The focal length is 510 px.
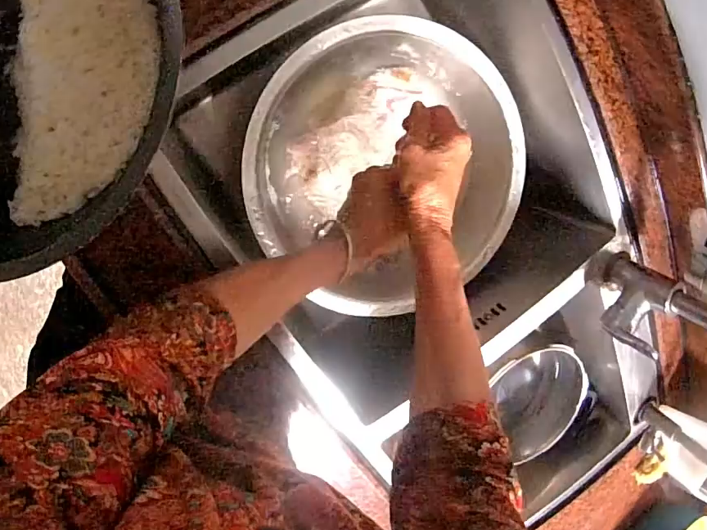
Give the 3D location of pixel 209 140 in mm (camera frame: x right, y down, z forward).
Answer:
(-170, -147, 571)

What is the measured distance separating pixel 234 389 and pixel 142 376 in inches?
7.86

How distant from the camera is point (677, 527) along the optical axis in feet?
2.64

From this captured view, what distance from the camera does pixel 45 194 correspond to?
28.2 centimetres

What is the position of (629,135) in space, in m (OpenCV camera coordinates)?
(0.323, -0.143, 0.511)

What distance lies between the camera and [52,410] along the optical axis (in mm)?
208

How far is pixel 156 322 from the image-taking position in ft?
0.95

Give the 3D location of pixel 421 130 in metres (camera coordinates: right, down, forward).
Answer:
(0.061, -0.118, 0.433)

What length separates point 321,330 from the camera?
70.1 cm

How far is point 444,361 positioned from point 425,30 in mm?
356

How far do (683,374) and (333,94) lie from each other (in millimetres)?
689

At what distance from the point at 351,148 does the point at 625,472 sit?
0.71 meters

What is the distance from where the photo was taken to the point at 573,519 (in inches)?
28.89

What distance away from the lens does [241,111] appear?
578 millimetres

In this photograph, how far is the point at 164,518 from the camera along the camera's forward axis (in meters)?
0.19

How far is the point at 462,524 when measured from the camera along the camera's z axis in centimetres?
29.7
